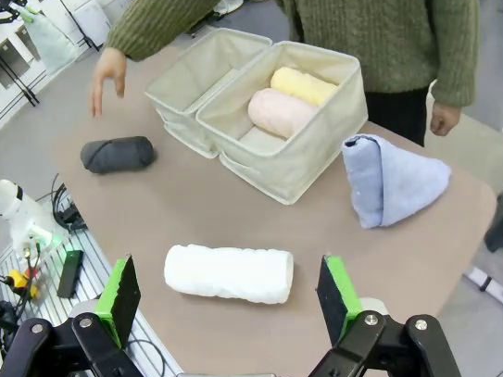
[request] A vertical line starts at the photo's centre and slides sideways. To reach a side edge without ever crossing the light blue towel located at (396,182), which way should it slide, right or left?
[reply] left
[request] Between the light blue towel located at (396,182) and the image centre, which has the larger pixel x-coordinate, the centre or the object?
[reply] the object
[request] Looking from the bottom of the picture upward, is the white roll located at (256,276) seen earlier than the yellow roll located at (293,82)?
[reply] yes
